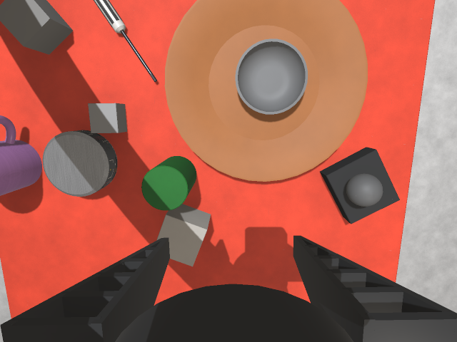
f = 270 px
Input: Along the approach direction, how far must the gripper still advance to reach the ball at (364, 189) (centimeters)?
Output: Around 16.2 cm
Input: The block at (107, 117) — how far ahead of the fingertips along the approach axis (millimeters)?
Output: Around 200 mm
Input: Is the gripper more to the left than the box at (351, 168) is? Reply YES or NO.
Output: YES
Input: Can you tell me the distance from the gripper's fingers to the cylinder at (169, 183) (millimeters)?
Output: Around 170 mm
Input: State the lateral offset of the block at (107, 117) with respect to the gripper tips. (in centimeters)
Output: Left by 15.1 cm
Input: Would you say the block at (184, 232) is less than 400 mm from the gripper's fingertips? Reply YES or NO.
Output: YES
